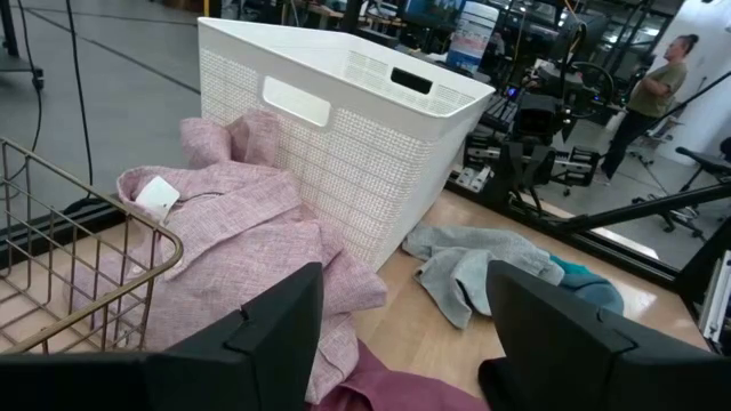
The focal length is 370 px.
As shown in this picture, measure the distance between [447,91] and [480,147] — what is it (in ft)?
0.455

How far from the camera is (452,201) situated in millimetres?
713

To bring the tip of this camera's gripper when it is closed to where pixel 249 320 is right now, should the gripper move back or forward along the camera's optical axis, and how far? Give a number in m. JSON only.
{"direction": "back", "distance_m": 0.040}

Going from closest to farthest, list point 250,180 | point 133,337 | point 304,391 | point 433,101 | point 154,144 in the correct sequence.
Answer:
1. point 304,391
2. point 133,337
3. point 250,180
4. point 433,101
5. point 154,144

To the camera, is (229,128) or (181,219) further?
(229,128)

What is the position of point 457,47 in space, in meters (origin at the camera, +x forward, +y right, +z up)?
(1.191, 0.287, 0.524)

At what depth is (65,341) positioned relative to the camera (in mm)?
285

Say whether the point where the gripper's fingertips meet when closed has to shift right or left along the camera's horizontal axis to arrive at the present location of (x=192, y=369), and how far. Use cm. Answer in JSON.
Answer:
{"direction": "left", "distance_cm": 3.1}

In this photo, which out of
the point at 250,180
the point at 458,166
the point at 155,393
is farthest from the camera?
the point at 458,166

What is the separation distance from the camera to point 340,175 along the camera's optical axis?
37.7cm

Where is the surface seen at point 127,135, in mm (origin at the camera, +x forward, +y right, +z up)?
(2303, -1516, 466)

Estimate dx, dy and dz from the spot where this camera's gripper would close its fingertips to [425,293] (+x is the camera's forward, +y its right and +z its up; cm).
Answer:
(34.5, 6.0, -8.5)

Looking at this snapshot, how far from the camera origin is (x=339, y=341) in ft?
0.982

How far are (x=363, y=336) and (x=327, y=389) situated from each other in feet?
0.359

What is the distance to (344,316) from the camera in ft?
1.031

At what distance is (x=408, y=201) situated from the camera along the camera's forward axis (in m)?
0.386

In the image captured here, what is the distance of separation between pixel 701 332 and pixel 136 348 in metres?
0.752

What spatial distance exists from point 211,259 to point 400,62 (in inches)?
20.56

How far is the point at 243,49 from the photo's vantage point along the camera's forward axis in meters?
0.365

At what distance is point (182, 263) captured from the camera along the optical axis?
0.273 metres

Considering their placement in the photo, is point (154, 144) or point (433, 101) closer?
point (433, 101)

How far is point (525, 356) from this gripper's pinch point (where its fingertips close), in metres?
0.039

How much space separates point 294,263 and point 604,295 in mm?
433

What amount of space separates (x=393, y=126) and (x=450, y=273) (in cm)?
20.9

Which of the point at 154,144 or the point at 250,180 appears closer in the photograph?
the point at 250,180

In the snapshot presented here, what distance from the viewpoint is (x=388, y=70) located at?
0.676 m

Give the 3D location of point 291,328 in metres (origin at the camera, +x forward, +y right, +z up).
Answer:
(0.077, -0.016, -0.025)
